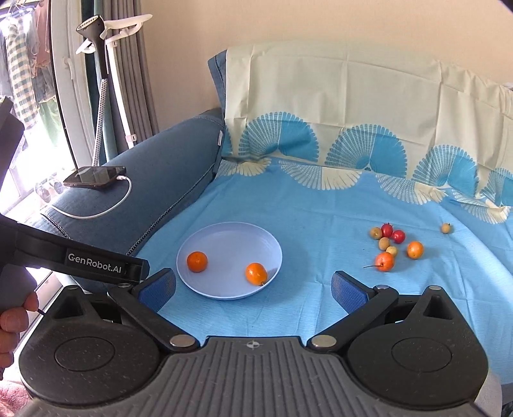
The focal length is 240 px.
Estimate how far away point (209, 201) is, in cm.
61.8
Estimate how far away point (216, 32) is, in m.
0.760
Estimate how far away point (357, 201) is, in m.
0.606
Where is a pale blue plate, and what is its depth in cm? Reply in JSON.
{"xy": [231, 237], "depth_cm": 50.6}
